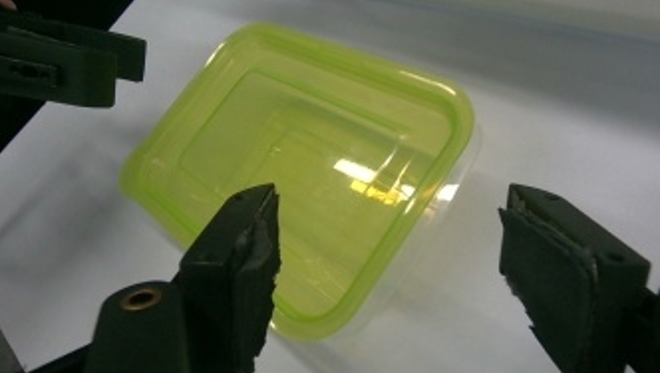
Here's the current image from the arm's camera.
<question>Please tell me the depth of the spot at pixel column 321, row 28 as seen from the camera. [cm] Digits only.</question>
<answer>28.4</answer>
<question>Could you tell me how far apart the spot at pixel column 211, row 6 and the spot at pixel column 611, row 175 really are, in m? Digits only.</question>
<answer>0.309</answer>
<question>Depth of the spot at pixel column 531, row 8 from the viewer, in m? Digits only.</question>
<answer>0.209</answer>
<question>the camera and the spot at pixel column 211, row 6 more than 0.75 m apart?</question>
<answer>No</answer>
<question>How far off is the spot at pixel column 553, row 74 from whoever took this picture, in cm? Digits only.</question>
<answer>20.0</answer>
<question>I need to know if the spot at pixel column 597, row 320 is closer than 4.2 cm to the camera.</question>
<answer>No</answer>
